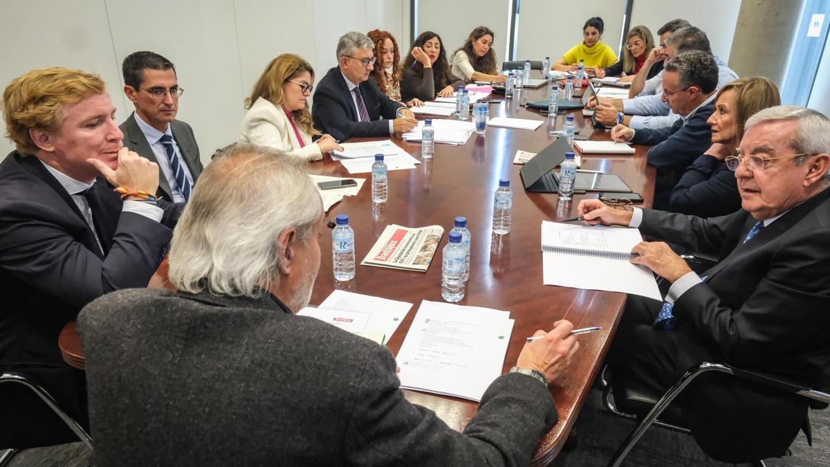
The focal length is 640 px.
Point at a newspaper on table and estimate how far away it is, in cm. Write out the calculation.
Pixel: (405, 248)
Edge pixels: (360, 263), (443, 234)
Span in the image = sqrt((443 - 360)^2 + (263 - 234)^2) = 88 px
True span: about 25.3 cm
Distance from the camera = focal length * true span / span in the image = 640 * 25.3 / 88 = 184.0 cm
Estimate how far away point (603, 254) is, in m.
1.83
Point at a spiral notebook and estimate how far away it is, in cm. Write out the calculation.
Pixel: (594, 259)
Edge pixels: (541, 242), (656, 281)
Span in the image = sqrt((656 - 541)^2 + (281 - 242)^2) = 121 px
True span: about 34.0 cm
Distance from the camera = focal length * true span / span in the image = 640 * 34.0 / 121 = 179.8 cm
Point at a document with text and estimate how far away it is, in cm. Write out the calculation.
Pixel: (454, 350)
Edge pixels: (399, 367), (512, 331)
Span in the image = sqrt((512 - 399)^2 + (367 - 331)^2) = 119 px
True span: about 25.9 cm
Distance from the camera = focal length * true span / span in the image = 640 * 25.9 / 119 = 139.3 cm
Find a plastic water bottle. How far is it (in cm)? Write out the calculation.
Pixel: (453, 269)
Edge pixels: (451, 301), (455, 232)
Span in the image = sqrt((455 - 451)^2 + (301 - 232)^2) = 69 px
True span: about 17.6 cm
Distance from the camera = focal length * true span / span in the image = 640 * 17.6 / 69 = 163.2 cm
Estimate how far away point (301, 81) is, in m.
2.86
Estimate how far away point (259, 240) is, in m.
1.10
